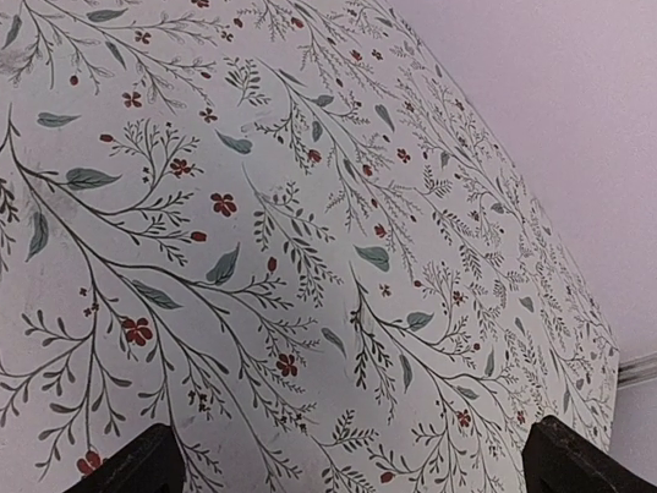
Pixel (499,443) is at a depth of 31.6cm.
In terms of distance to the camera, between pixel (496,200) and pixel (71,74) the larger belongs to pixel (496,200).
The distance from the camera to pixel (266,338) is 23.5cm.
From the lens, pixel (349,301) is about 28.1cm away.
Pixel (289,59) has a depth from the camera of 34.3cm.
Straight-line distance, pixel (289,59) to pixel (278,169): 12.5cm.
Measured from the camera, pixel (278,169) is 28.8cm away.
